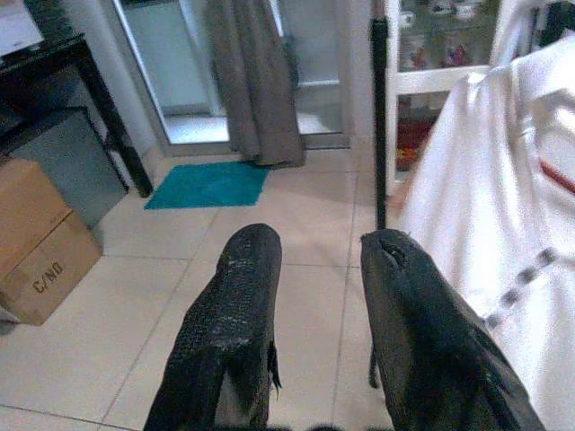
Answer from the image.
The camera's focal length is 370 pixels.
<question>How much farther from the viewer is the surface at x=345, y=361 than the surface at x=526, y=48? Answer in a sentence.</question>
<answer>Relative to the camera, the surface at x=345, y=361 is deeper than the surface at x=526, y=48 by 288 mm.</answer>
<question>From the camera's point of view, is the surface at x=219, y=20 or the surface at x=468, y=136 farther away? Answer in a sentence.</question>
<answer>Depth comparison of the surface at x=468, y=136 and the surface at x=219, y=20: the farther is the surface at x=219, y=20.</answer>
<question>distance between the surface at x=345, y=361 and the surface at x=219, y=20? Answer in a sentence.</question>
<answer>A string stretched from the surface at x=345, y=361 to the surface at x=219, y=20 would measure 1146 mm.</answer>
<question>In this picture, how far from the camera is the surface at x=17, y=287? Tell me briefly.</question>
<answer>The depth at the surface at x=17, y=287 is 1092 mm.</answer>
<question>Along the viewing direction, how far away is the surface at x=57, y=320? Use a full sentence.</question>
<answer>The camera's distance to the surface at x=57, y=320 comes out to 1167 mm.</answer>
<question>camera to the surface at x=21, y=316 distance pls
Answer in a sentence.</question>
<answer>In camera coordinates, the surface at x=21, y=316 has a depth of 1125 mm.</answer>
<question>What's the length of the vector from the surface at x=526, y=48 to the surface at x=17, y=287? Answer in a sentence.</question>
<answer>A string stretched from the surface at x=526, y=48 to the surface at x=17, y=287 would measure 1405 mm.</answer>
